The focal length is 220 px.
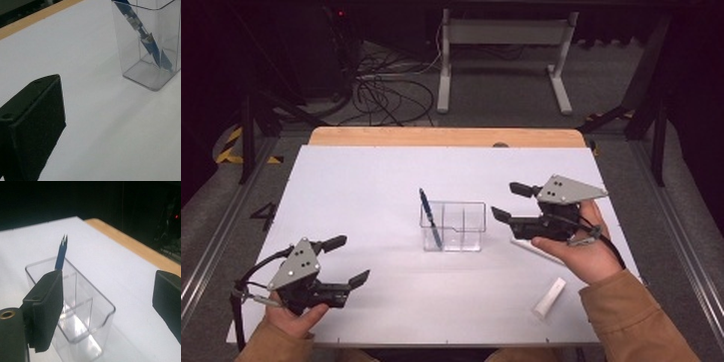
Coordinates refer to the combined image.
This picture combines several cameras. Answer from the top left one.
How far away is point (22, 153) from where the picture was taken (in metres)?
0.076

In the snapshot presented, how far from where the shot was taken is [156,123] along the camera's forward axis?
8.71 inches

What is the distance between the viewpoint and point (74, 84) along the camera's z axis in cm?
29.9

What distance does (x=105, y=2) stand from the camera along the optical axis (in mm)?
500

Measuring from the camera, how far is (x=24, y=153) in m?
0.077

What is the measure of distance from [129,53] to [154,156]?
12.1 cm

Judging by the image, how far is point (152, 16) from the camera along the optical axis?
0.201 metres

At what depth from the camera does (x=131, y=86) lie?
27.3 centimetres

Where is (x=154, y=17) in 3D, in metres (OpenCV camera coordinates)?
(0.060, -0.068, 0.200)

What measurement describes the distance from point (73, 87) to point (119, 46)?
0.082 metres

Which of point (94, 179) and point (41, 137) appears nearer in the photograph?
point (41, 137)

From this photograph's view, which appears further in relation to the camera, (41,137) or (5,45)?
(5,45)

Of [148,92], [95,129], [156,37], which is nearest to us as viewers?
[156,37]

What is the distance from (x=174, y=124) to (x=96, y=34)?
231 millimetres

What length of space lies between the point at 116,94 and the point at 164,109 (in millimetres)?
62

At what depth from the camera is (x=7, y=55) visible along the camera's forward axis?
39.1cm

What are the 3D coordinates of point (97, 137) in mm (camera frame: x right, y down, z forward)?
(8, 48, 226)
